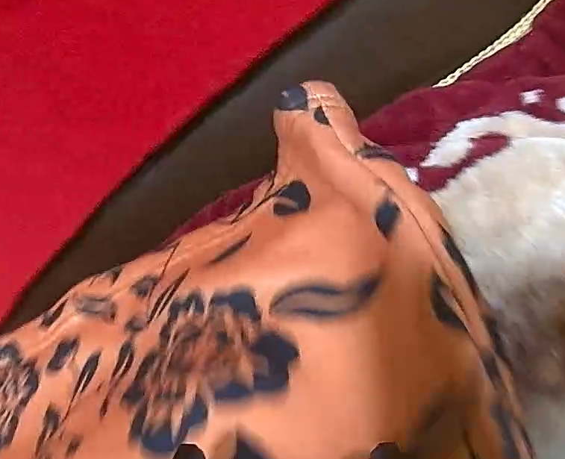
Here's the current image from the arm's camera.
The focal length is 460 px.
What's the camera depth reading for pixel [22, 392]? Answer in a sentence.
Pixel [22, 392] lies at roughly 9.1 inches from the camera.
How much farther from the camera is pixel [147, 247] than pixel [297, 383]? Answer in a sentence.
Measured from the camera, pixel [147, 247] sits behind pixel [297, 383] by 8.4 inches.
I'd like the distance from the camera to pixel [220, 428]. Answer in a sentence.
In this image, the depth of pixel [220, 428] is roughly 5.2 inches.
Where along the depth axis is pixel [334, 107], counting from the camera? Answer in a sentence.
Along the camera's viewing axis, pixel [334, 107] is 7.4 inches out.
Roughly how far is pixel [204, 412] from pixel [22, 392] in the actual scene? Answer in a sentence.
From pixel [204, 412] to pixel [22, 392] it is 6.5 inches.
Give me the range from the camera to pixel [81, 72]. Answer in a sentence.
Pixel [81, 72] is at a depth of 13.0 inches.
